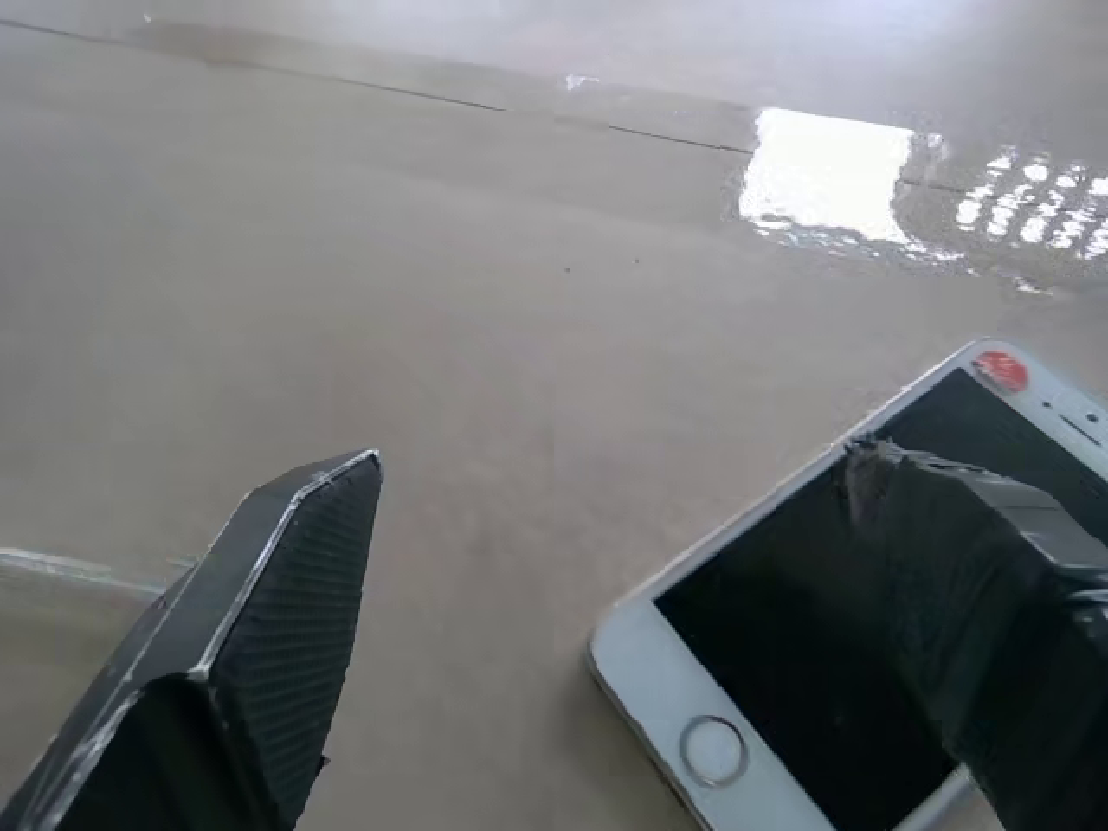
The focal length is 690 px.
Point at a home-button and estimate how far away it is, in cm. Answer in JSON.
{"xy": [714, 748], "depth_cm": 11.3}
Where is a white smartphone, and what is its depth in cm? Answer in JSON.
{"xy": [736, 662], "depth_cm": 11.9}
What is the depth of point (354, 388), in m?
0.162
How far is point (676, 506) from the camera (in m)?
0.144
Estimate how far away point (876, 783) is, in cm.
10.8
